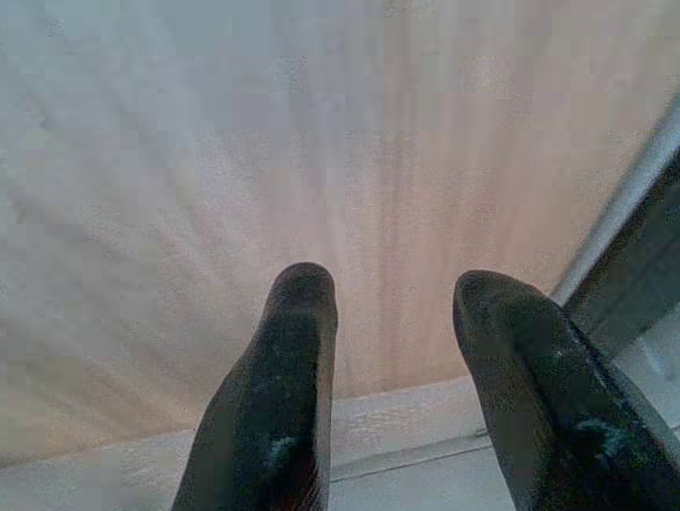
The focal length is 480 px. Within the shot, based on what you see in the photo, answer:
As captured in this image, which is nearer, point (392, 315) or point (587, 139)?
point (587, 139)

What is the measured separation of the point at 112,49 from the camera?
0.139 meters

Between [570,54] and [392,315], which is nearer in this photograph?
[570,54]

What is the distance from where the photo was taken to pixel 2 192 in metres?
0.175

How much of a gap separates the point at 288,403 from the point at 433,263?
21.8 centimetres

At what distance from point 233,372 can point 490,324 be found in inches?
1.62

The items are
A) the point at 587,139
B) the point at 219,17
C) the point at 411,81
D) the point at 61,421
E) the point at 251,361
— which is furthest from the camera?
the point at 61,421

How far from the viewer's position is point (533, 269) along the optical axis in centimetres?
29.5

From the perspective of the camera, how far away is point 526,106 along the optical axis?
0.182 meters

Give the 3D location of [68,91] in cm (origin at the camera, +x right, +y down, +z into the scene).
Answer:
(-8.5, -5.2, 14.7)

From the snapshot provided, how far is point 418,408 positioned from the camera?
0.523 m

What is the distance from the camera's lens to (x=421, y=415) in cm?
54.6

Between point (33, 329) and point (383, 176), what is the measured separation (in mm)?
208

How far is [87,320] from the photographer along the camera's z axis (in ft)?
0.846

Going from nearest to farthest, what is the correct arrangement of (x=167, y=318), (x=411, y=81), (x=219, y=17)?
(x=219, y=17) → (x=411, y=81) → (x=167, y=318)

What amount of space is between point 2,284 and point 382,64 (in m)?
0.199

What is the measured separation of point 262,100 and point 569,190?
0.159 m

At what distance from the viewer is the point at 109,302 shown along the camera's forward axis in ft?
0.809

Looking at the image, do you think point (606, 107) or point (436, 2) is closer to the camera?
point (436, 2)

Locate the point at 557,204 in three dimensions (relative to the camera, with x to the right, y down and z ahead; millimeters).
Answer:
(111, -26, 240)

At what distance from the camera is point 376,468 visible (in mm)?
654

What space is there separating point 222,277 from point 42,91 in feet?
0.394

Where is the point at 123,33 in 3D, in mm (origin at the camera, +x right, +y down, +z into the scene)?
(-62, -64, 135)
